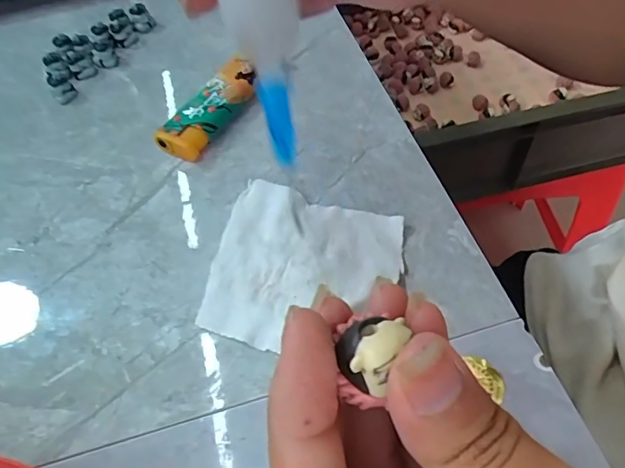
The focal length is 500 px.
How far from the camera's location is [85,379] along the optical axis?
0.168 m

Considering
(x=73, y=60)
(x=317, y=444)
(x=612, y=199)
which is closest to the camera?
(x=317, y=444)

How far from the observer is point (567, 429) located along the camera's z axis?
0.149 metres

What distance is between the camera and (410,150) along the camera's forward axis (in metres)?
0.219

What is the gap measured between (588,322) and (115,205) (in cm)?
25.4

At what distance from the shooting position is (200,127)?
22.2cm

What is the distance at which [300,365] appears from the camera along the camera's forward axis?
3.82 inches

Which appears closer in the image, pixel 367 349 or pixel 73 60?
pixel 367 349

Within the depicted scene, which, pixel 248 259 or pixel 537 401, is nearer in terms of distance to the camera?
pixel 537 401

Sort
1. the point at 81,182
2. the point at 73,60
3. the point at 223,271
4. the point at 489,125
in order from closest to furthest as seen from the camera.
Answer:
the point at 223,271, the point at 81,182, the point at 73,60, the point at 489,125

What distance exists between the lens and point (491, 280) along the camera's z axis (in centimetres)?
17.8

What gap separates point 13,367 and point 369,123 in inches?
6.73

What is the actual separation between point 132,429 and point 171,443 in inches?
0.55

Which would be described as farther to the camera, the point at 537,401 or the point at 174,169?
the point at 174,169

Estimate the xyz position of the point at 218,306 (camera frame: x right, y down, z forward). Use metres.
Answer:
(-0.033, 0.026, 0.179)

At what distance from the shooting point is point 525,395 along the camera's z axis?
6.13 inches

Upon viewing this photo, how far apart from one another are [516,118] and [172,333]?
0.403 meters

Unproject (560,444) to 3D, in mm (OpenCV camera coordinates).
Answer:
(72, 61, 146)

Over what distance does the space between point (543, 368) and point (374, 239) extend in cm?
7.1

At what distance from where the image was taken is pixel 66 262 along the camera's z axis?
7.77 inches

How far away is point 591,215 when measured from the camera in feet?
2.233

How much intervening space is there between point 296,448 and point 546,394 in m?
0.098

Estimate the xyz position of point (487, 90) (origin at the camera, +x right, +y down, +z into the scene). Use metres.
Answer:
(0.240, -0.197, 0.692)
